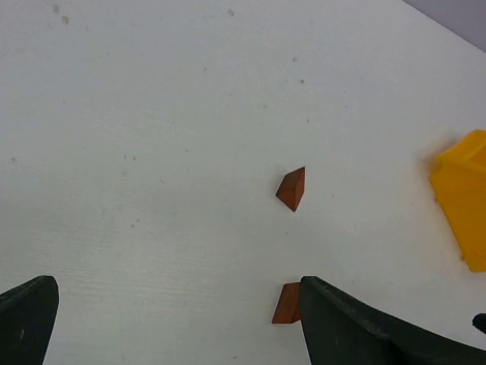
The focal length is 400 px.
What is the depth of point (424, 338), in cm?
8.5
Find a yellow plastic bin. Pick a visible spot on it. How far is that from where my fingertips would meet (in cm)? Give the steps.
Where the fingertips would meet: pixel (173, 304), depth ≈ 14.8 cm
Yellow plastic bin: pixel (484, 199), depth ≈ 51.2 cm
Ahead = object depth - fingertip depth = 51.2 - 14.8 = 36.4 cm
Right of the fingertips ≈ 37.9 cm
Down from the fingertips ≈ -7.4 cm
Distance = √(ahead² + right² + down²) = √(36.4² + 37.9² + (-7.4)²) = 53.1 cm
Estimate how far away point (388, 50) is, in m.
0.573
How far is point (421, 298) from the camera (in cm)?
50.0
